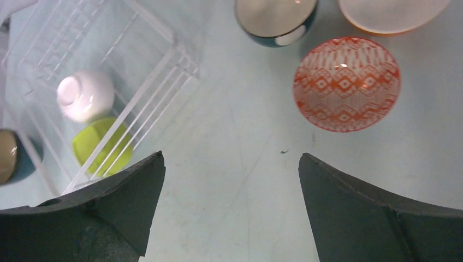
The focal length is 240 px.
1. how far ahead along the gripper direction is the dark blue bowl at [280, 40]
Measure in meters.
Still 0.215 meters.
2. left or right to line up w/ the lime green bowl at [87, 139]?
I'm going with left.
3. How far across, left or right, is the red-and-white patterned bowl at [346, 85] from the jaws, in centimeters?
Maybe 15.4 centimeters right.
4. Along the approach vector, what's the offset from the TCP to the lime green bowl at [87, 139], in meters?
0.158 meters forward.
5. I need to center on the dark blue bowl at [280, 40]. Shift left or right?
Right, as far as I can tell.
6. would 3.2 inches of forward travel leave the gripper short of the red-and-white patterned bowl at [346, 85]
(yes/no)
Yes
